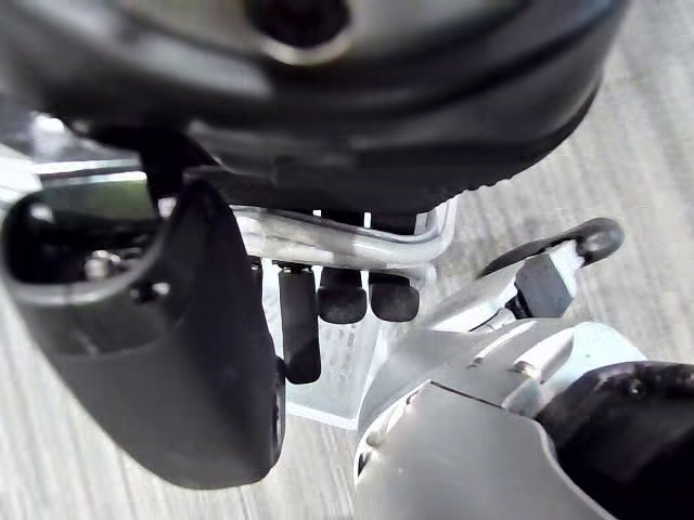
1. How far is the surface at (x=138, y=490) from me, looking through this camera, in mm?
655 mm
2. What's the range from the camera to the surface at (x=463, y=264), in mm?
606 mm
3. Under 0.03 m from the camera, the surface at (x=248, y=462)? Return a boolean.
false
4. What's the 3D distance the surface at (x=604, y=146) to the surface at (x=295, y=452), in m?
0.782 m
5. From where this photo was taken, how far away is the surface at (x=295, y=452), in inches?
24.9 in
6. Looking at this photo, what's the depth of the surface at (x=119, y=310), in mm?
42 mm
